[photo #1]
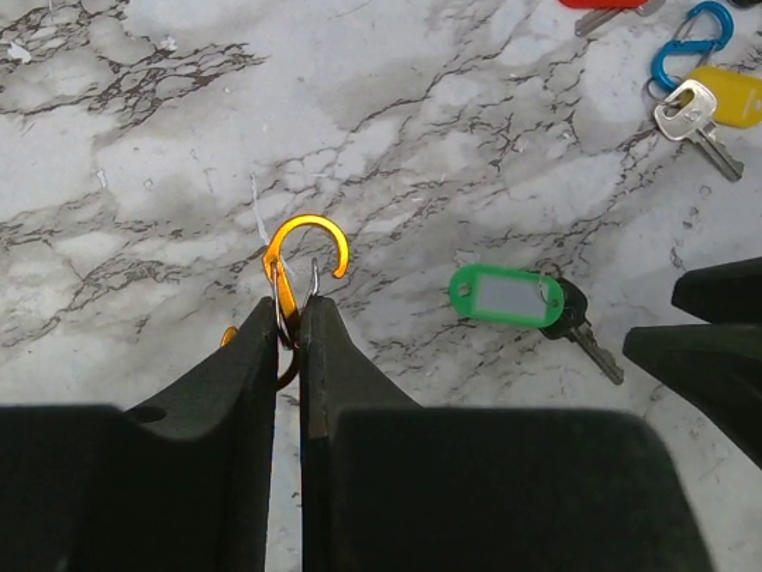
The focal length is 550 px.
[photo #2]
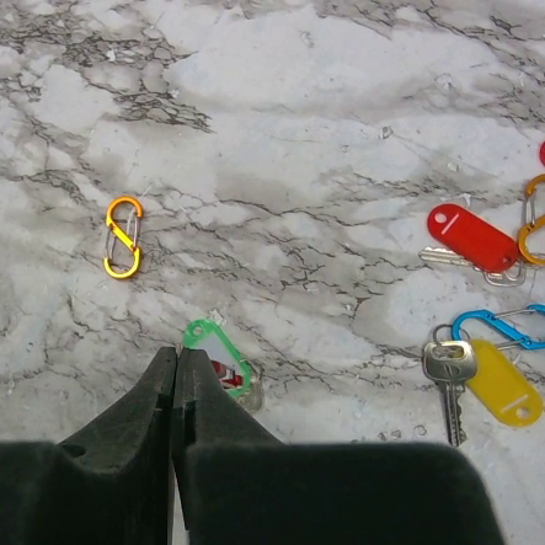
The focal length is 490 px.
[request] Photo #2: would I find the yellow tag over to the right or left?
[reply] right
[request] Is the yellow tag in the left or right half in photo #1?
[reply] right
